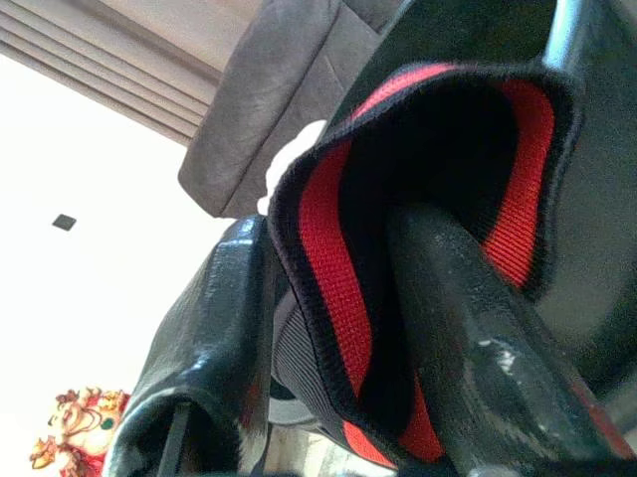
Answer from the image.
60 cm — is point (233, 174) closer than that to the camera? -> no
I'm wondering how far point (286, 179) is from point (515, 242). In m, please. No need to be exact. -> about 0.05 m
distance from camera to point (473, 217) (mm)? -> about 90 mm
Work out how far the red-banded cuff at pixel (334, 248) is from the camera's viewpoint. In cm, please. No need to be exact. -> about 8 cm
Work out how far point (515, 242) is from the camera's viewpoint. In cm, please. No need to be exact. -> about 8 cm
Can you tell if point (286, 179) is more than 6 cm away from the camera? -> yes
